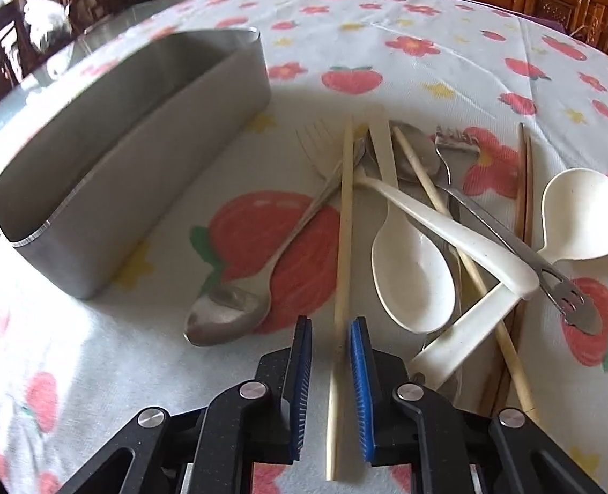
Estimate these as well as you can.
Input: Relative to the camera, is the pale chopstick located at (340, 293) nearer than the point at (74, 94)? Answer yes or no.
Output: Yes.
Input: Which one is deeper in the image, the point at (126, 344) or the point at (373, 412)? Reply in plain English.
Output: Between the point at (126, 344) and the point at (373, 412), the one that lies farther from the camera is the point at (126, 344).
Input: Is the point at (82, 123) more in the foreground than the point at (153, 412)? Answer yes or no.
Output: No.
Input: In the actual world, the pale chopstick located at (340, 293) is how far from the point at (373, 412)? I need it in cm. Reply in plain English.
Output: The pale chopstick located at (340, 293) and the point at (373, 412) are 6.8 centimeters apart.
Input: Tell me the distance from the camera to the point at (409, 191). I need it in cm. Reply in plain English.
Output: Relative to the camera, the point at (409, 191) sits at a depth of 16.6 centimeters.
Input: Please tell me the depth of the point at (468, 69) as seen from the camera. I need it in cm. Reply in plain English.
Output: The distance between the lens and the point at (468, 69) is 24.6 centimeters.
